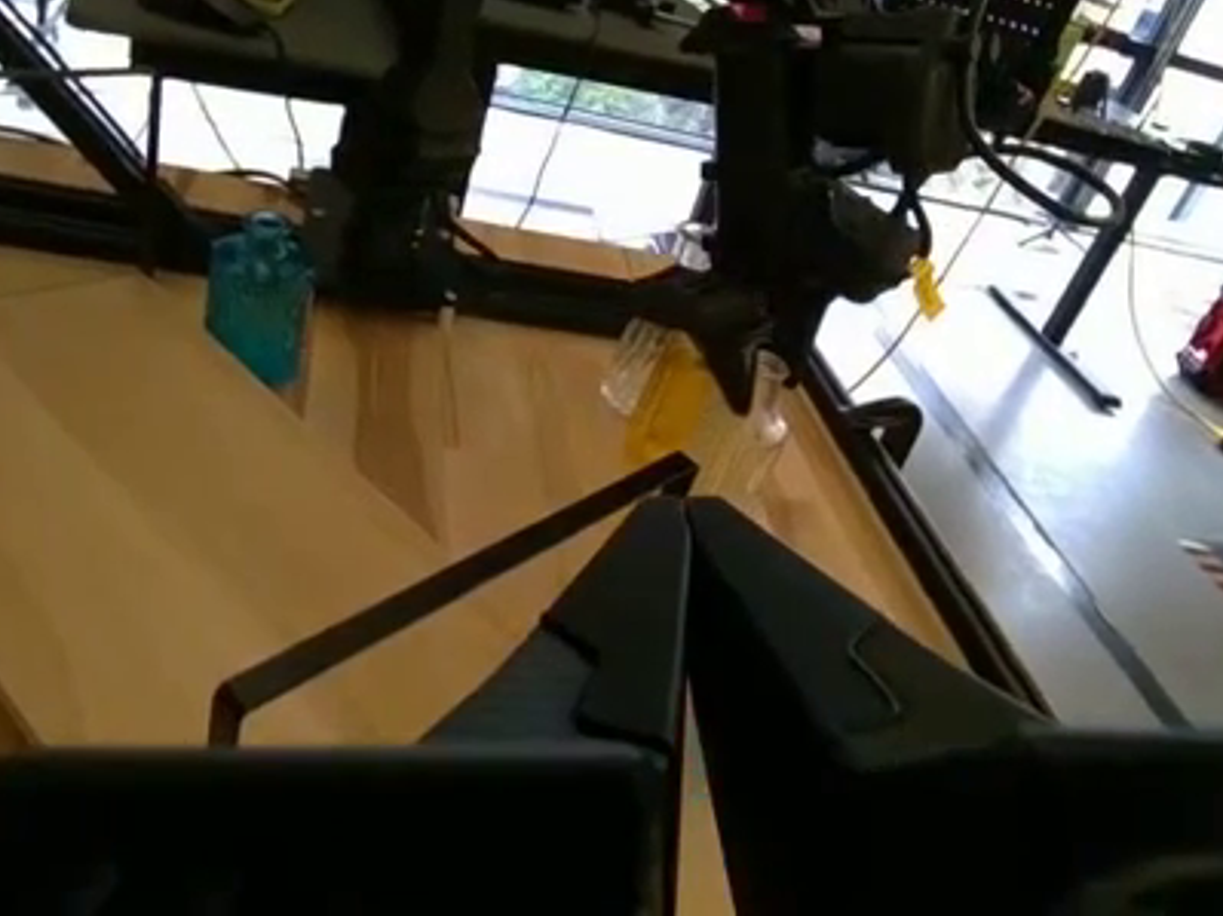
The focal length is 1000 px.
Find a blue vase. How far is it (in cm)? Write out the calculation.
Pixel: (259, 268)
Opposite edges: (207, 294), (307, 303)
Apparent size = sqrt((307 - 207)^2 + (303 - 294)^2) = 100 px
True size ≈ 6.2 cm
Distance from the camera = focal length * true size / apparent size = 1000 * 6.2 / 100 = 62.0 cm
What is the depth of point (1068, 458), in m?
2.808
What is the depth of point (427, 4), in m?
0.671
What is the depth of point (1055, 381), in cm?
325.6
